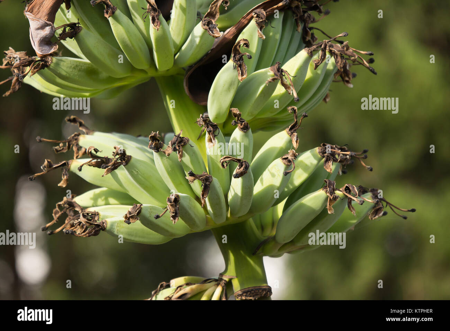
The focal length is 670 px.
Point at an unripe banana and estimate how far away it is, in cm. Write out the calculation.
Pixel: (227, 83)
Edges: (213, 121), (250, 22)
Span in the image = √((250 − 213)² + (121 − 22)²) = 106 px
Real span ≈ 12.1 cm
Depth = focal length × real span ÷ span in the image = 670 × 12.1 ÷ 106 = 76.5 cm
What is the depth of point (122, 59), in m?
0.796
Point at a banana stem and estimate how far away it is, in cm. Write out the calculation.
Pixel: (242, 260)
Edges: (230, 224), (256, 298)
Span in the image = √((256 − 230)² + (298 − 224)²) = 78 px
Real span ≈ 9.4 cm
Depth = focal length × real span ÷ span in the image = 670 × 9.4 ÷ 78 = 80.7 cm
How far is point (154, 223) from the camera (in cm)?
73.1
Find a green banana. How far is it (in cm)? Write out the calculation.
Pixel: (82, 73)
Edges: (50, 64), (129, 82)
Span in the image = √((129 − 50)² + (82 − 64)²) = 81 px
Real span ≈ 9.9 cm
Depth = focal length × real span ÷ span in the image = 670 × 9.9 ÷ 81 = 81.9 cm
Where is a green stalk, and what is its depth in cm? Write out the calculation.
Pixel: (181, 109)
Edges: (164, 76), (207, 163)
Span in the image = √((207 − 164)² + (163 − 76)²) = 97 px
Real span ≈ 12.2 cm
Depth = focal length × real span ÷ span in the image = 670 × 12.2 ÷ 97 = 84.3 cm
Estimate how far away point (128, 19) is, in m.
0.771
